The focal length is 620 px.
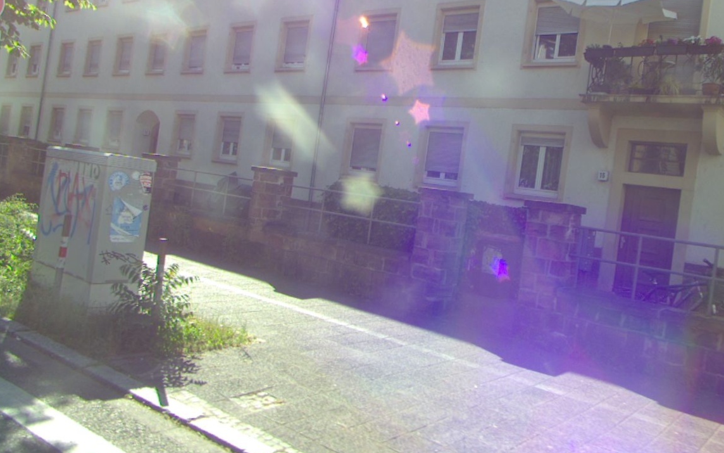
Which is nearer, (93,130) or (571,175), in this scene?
(571,175)

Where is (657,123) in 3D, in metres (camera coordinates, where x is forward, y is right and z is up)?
(12.04, 5.99, 2.01)

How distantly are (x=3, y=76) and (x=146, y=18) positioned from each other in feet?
47.4

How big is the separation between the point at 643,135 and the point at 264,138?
12195 millimetres

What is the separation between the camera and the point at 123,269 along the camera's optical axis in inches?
260

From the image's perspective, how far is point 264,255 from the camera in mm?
10592

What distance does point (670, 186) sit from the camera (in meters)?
11.8

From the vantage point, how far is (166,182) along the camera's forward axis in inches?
520

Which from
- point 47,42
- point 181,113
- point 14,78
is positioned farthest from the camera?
point 14,78

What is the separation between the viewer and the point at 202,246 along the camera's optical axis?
463 inches

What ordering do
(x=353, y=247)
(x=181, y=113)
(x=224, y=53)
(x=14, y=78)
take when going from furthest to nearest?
(x=14, y=78)
(x=181, y=113)
(x=224, y=53)
(x=353, y=247)

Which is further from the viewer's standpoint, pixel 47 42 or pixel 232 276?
pixel 47 42

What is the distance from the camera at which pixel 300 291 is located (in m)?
8.92

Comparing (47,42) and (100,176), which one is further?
(47,42)

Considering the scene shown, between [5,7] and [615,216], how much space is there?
1097 cm

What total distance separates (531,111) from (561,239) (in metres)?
7.64

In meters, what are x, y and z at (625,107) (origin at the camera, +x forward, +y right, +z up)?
(12.09, 5.34, 2.32)

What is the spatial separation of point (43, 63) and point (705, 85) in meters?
31.3

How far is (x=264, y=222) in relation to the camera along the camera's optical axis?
1071 centimetres

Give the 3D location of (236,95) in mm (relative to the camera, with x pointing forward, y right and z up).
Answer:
(21709, -4219, 4281)

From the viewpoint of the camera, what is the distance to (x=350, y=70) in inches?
711

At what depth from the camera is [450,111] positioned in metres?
15.6

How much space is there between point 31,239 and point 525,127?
10314 millimetres
